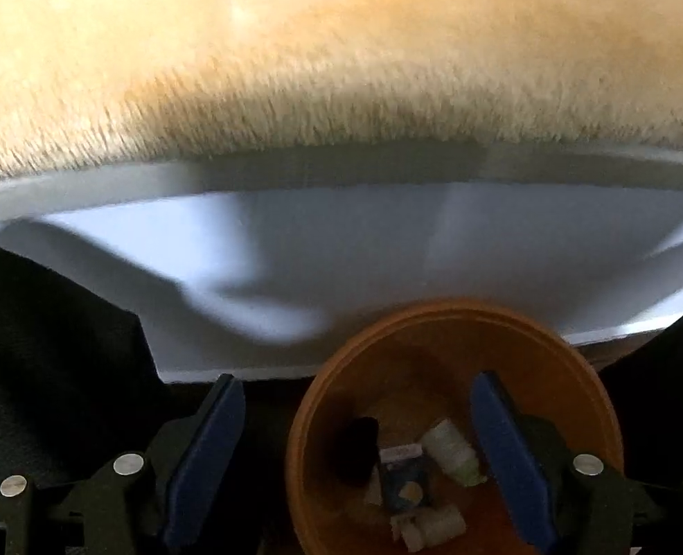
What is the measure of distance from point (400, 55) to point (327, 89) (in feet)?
0.062

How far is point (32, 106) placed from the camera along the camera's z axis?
8.0 centimetres

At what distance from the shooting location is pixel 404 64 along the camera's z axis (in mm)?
90

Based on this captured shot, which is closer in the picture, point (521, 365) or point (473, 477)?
point (521, 365)

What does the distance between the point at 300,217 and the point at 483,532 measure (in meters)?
0.383

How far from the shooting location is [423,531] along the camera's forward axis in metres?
0.401

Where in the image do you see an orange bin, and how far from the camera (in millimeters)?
(579, 402), 284 millimeters

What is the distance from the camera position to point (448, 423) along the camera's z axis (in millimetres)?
466

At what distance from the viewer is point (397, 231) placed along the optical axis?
20.2 centimetres

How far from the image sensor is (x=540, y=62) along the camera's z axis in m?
0.091

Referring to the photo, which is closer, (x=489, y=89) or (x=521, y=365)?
(x=489, y=89)

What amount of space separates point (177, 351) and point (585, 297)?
36.3cm

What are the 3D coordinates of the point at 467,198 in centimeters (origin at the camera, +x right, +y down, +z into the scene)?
(5.6, -3.5, 18.0)

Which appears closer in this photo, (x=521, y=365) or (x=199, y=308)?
(x=199, y=308)

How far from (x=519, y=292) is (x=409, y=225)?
14.4 centimetres

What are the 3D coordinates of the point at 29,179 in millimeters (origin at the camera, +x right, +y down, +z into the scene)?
(-94, -29, 101)

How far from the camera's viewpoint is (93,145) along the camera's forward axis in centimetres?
9.1

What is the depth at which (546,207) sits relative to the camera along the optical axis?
18.9 centimetres
